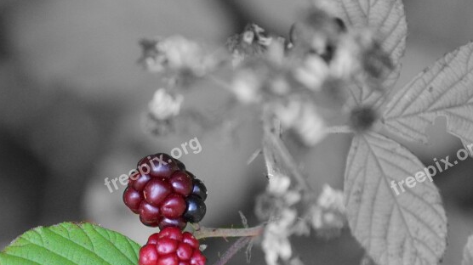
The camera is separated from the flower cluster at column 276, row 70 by 0.17 m.
